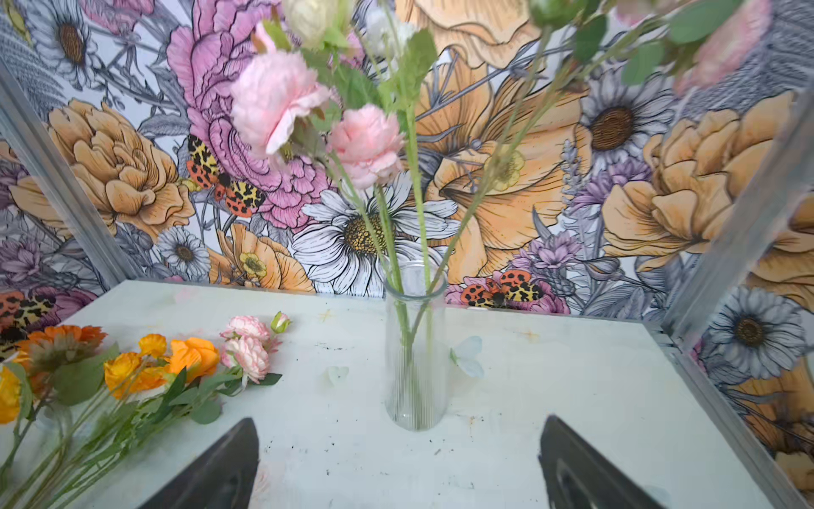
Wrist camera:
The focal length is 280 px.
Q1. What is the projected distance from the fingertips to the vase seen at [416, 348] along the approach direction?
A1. 18.4 cm

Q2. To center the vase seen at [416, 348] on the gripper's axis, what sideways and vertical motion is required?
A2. 2.2 cm right and 12.8 cm down

